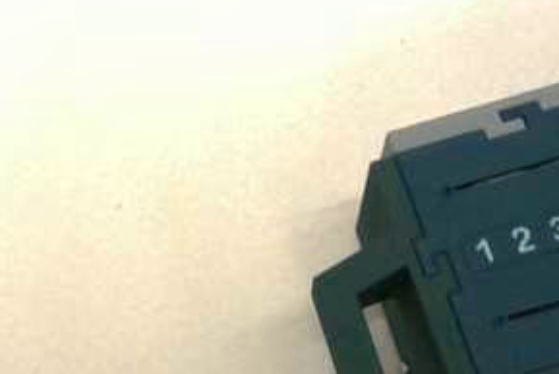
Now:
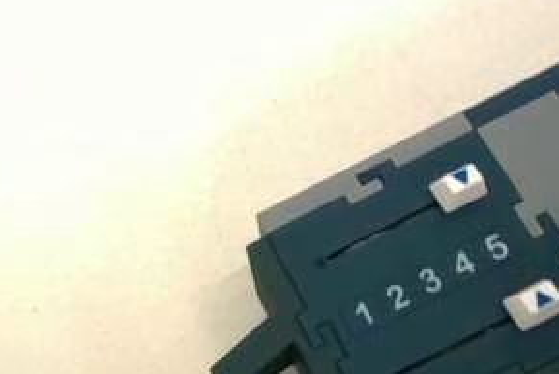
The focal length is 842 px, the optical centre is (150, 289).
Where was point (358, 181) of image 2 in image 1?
[500, 117]
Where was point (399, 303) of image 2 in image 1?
[524, 246]
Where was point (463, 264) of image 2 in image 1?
out of view
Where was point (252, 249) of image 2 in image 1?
[376, 165]
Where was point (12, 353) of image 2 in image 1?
[87, 247]
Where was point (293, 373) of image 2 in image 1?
[395, 301]
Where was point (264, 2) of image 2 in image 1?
out of view
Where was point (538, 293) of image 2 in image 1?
out of view
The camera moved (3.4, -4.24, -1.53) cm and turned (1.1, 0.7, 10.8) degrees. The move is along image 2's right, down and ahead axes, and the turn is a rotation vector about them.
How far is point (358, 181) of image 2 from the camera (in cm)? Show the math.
Match in image 1: (500, 117)
Lens distortion: small
Corrected for the turn = (500, 117) rotated by (-1.1, -0.7, -10.8) degrees = (450, 74)
Shift in y = 74 − 181 = -107 px
Pixels from centre = 74 − 289 = -215 px
Depth = (focal length × move down − pixels from centre × move ahead) / shift = (842 × (-4.24) − (-215) × (-1.53)) / (-107) = (-3570.08 − 328.95) / (-107) = -3899.03 / (-107) = 36.4 cm
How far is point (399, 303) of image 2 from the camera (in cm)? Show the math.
Match in image 1: (524, 246)
Lens distortion: small
Corrected for the turn = (524, 246) rotated by (-1.1, -0.7, -10.8) degrees = (498, 194)
Shift in y = 194 − 303 = -109 px
Pixels from centre = 194 − 289 = -95 px
Depth = (focal length × move down − pixels from centre × move ahead) / shift = (842 × (-4.24) − (-95) × (-1.53)) / (-109) = (-3570.08 − 145.35) / (-109) = -3715.43 / (-109) = 34.1 cm
